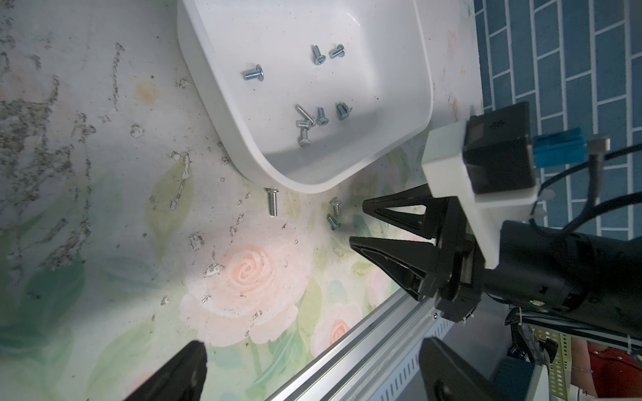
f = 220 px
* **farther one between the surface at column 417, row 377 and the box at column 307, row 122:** The surface at column 417, row 377.
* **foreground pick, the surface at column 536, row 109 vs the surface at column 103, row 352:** The surface at column 103, row 352.
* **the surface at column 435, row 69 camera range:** 408 mm.
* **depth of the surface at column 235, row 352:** 185 mm.
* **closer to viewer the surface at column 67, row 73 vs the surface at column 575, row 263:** The surface at column 67, row 73.
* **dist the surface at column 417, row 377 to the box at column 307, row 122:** 387 mm.
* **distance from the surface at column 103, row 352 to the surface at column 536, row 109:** 834 mm.
